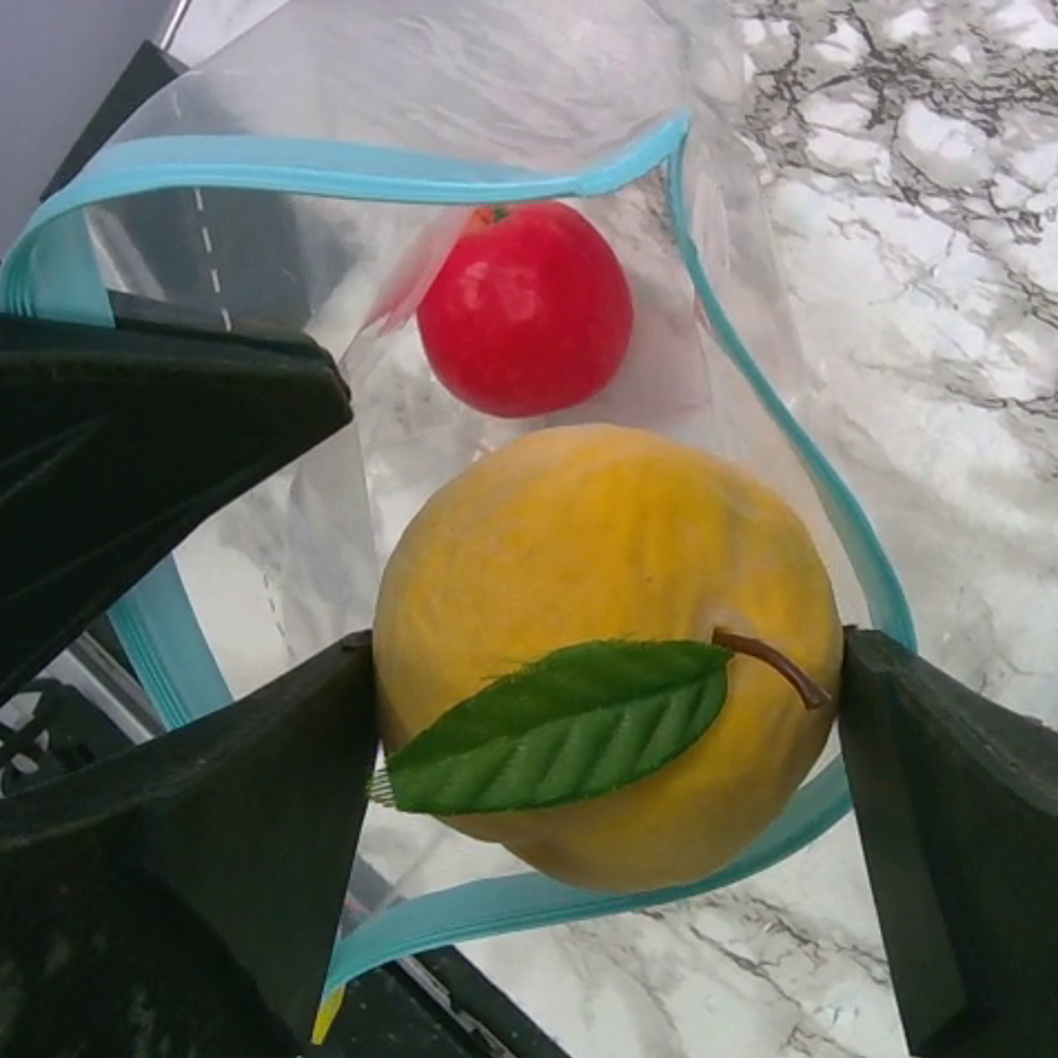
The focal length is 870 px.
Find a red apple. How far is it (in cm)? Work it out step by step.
Position in the image: (524, 311)
Endpoints: (476, 409), (585, 221)
Size in pixels = sqrt((585 - 476)^2 + (409 - 221)^2) = 217 px
True size ≈ 7.5 cm
Distance from the camera = focal length * true size / size in pixels = 870 * 7.5 / 217 = 30.1 cm
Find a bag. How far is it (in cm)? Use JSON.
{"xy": [258, 231], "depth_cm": 39.2}
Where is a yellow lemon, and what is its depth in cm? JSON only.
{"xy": [584, 533], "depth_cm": 11.8}
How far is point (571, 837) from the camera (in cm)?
11.8
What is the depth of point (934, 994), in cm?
10.4
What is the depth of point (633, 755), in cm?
10.8
